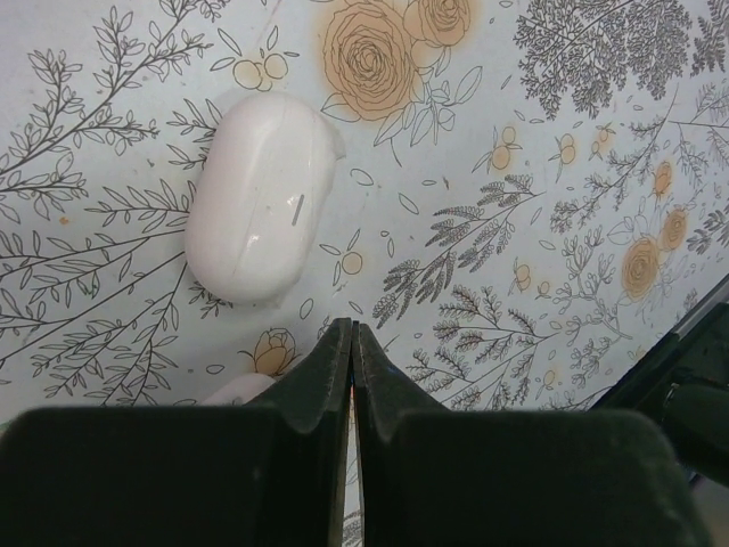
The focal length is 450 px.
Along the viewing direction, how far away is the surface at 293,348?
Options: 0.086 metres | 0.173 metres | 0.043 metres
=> 0.173 metres
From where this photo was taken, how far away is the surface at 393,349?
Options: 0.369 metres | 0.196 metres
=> 0.196 metres
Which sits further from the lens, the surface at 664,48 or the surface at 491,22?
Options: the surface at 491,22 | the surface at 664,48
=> the surface at 664,48
